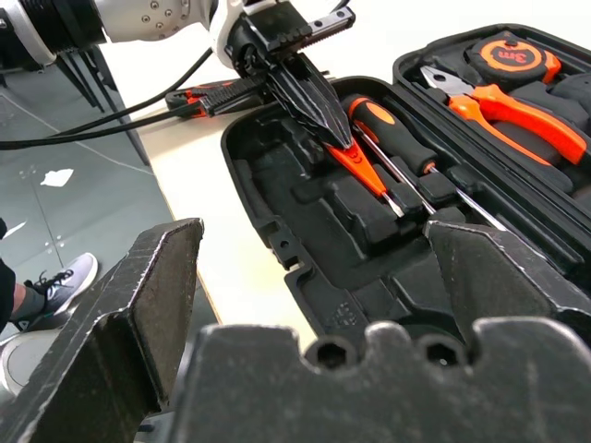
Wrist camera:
<question>camera to point (299, 74) distance pls
Round it.</question>
<answer>25 centimeters</answer>
<question>How far does the camera sit from point (546, 215)? Round it.</question>
<answer>20 centimeters</answer>
<question>Compute the depth of point (283, 149) in camera coordinates. Round it.</question>
<answer>28 centimeters</answer>
<question>How far does point (506, 91) lie from the point of view of this shot? Round it.</question>
<answer>28 centimeters</answer>
